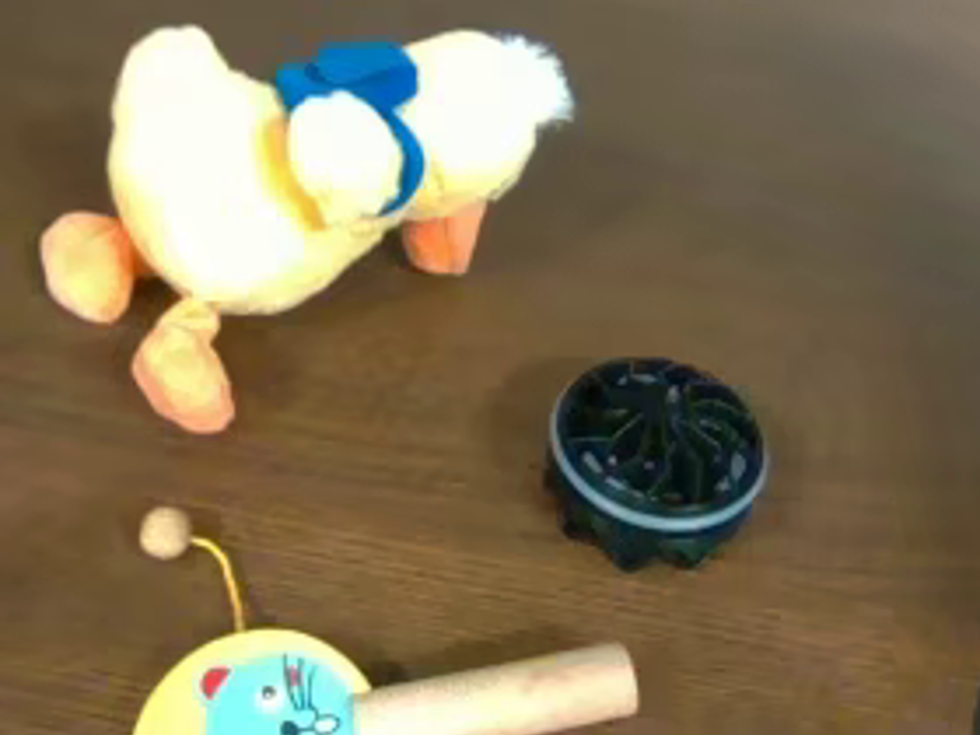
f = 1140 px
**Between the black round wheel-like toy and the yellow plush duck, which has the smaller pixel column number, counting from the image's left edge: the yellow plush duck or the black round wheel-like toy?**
The yellow plush duck

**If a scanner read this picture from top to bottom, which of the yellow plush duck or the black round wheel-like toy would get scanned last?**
The black round wheel-like toy

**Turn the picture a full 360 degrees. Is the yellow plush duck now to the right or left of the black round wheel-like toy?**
Left

